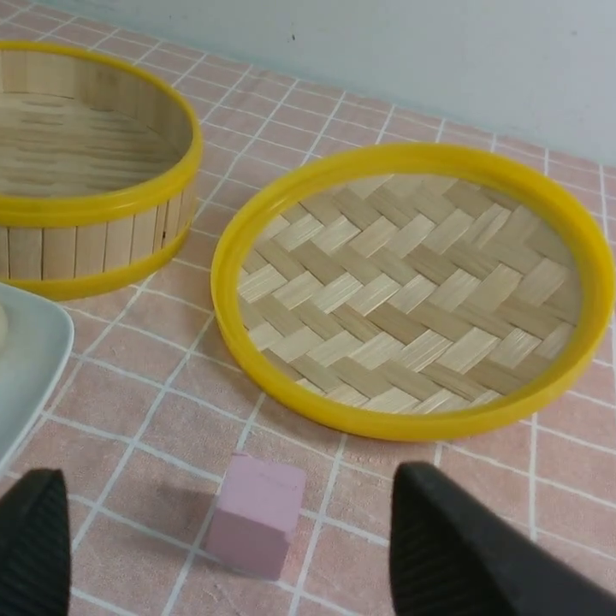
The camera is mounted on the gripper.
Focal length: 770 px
Q1. is the small pink cube @ [254, 520] thinner than 1 cm across
A1. No

Q2. With the gripper opened to 28 cm, will the shallow yellow-rimmed woven disc @ [414, 272] fit between the fingers?
A2. Yes

Q3. Length of the small pink cube @ [254, 520]? (Unit: cm) Number only.
A3. 4.8

